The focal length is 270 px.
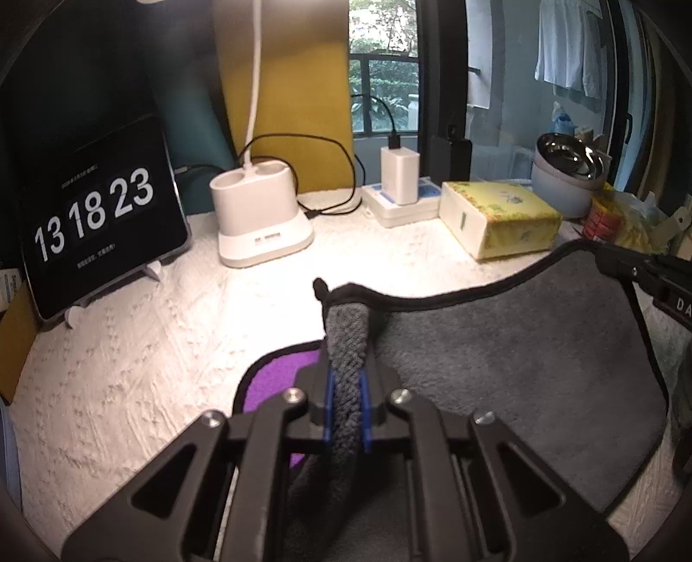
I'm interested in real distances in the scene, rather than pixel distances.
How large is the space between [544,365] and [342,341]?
0.137m

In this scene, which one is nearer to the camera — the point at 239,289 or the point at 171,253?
the point at 239,289

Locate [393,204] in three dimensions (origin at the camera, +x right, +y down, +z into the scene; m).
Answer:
(0.056, -0.085, 0.287)

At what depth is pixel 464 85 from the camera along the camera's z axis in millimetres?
348

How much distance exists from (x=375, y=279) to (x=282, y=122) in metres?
0.196

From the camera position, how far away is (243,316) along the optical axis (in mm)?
201

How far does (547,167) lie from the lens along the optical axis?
26.6cm

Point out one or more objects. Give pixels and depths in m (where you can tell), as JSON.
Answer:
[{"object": "grey towel", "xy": [510, 359], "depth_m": 0.134}, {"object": "tablet clock", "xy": [95, 212]}, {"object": "power strip", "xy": [401, 215], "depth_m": 0.288}, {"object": "purple underside", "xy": [277, 376], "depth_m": 0.159}]

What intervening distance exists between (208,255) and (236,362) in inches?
5.90

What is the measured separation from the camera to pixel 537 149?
280 millimetres

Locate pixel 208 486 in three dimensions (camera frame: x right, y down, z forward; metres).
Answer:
(-0.032, 0.049, 0.042)

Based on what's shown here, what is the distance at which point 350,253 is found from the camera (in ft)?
0.849

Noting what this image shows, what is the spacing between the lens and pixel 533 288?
6.60 inches

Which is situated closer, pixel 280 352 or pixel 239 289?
pixel 280 352

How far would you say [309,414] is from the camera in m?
0.073

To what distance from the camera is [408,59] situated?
1411 mm

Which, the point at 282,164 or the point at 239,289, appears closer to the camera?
the point at 239,289

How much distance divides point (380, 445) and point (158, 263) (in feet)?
0.933
